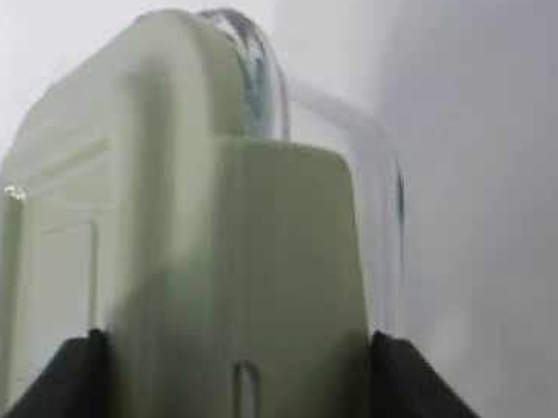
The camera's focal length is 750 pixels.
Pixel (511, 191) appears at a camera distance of 17 centimeters.
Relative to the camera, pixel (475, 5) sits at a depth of 18 centimeters.
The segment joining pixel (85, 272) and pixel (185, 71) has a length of 4 centimeters.
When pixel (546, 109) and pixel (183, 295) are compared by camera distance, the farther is pixel (546, 109).
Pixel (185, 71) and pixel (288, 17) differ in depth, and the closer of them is pixel (185, 71).
